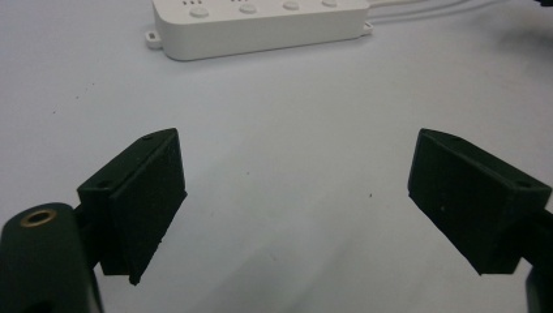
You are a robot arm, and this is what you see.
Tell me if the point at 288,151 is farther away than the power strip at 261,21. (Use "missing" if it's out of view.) No
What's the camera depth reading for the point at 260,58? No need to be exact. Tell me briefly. Maybe 253 millimetres.
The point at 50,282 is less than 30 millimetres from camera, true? No
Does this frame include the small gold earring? No
